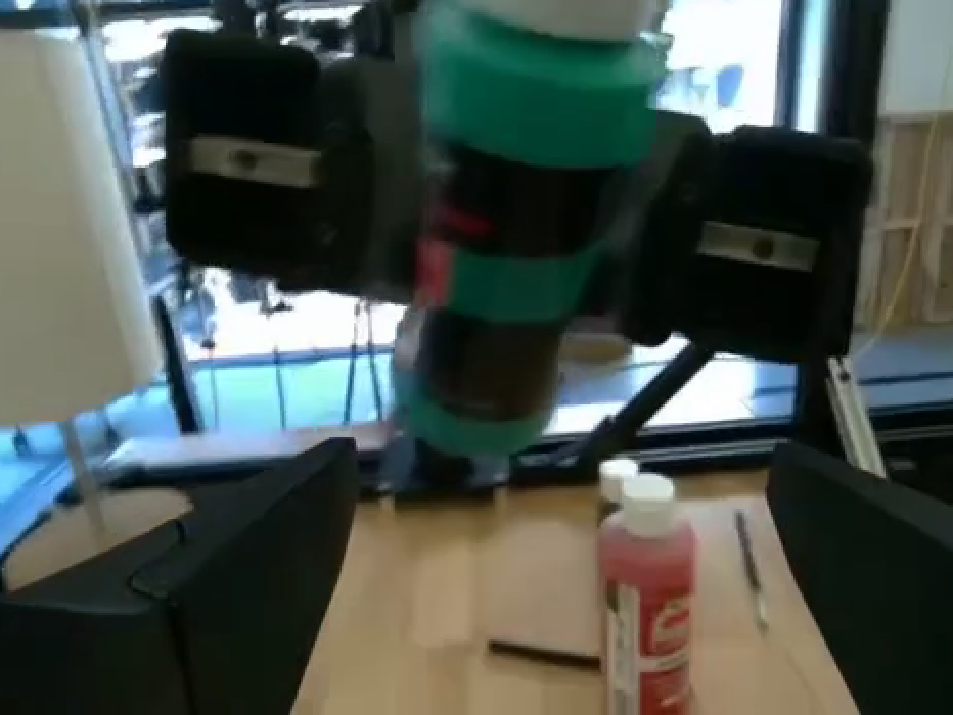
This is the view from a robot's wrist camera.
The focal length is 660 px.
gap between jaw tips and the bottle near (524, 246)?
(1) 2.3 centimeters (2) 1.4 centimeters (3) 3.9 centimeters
3

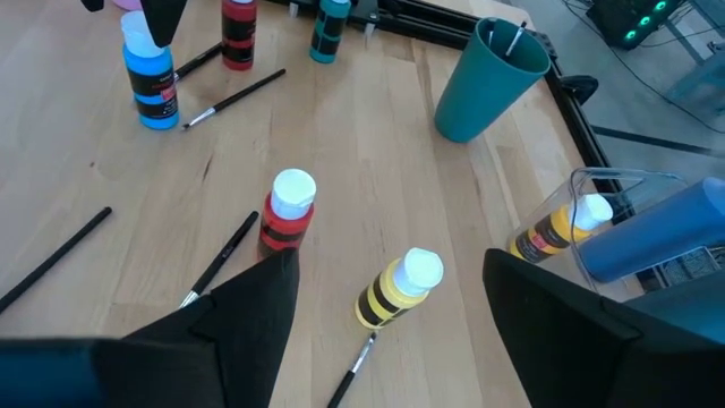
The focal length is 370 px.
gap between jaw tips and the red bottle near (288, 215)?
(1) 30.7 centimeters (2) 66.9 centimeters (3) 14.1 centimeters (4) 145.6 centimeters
3

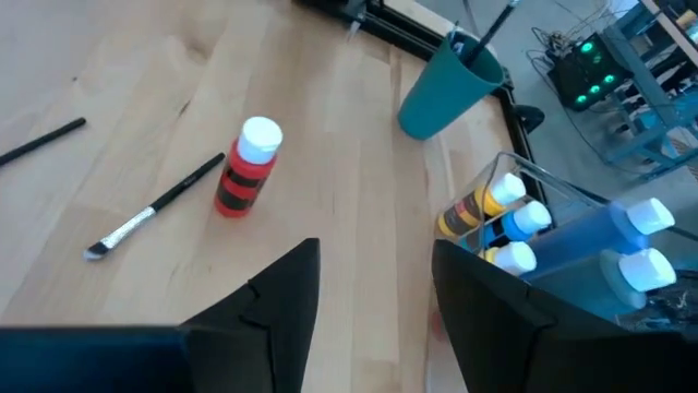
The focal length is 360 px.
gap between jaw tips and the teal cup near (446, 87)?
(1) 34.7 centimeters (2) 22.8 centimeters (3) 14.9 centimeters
1

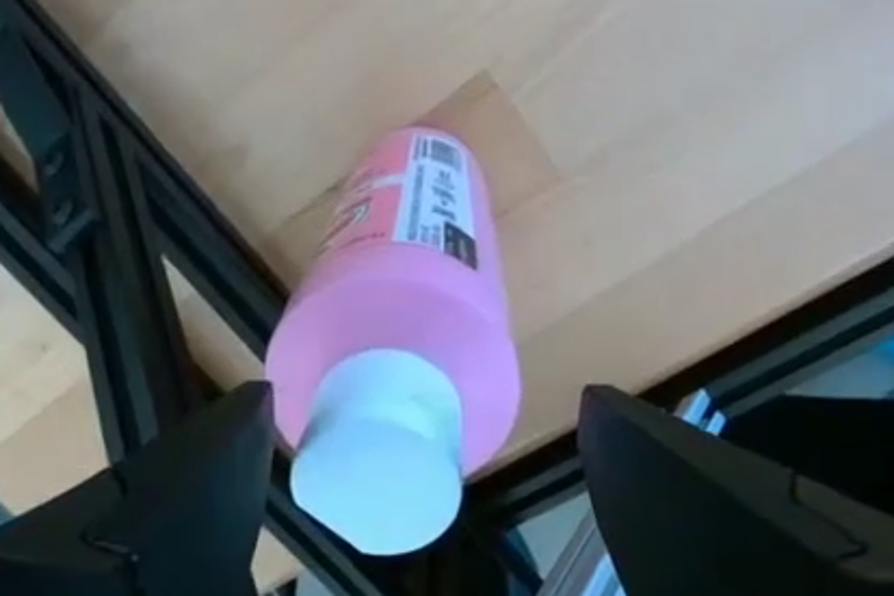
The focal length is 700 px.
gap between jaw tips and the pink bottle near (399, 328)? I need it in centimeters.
2.1 centimeters.

